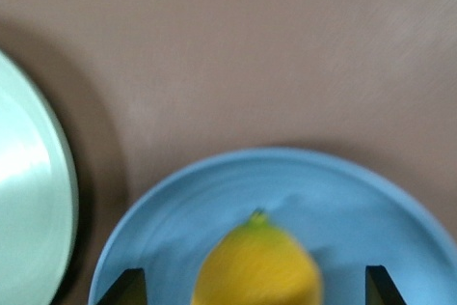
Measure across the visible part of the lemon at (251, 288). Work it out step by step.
Physical size ≈ 5.8 cm
Edge pixels: (195, 288), (322, 288)
Size in the image = 322 - 195 = 127 px
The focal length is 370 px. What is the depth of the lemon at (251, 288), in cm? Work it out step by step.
Distance = focal length * physical size / size in the image = 370 * 5.8 / 127 = 16.9 cm
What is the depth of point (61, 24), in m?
0.206
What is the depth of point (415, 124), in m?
0.189
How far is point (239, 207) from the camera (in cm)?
19.7
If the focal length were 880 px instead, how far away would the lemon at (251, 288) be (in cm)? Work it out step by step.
Distance = focal length * physical size / size in the image = 880 * 5.8 / 127 = 40.2 cm
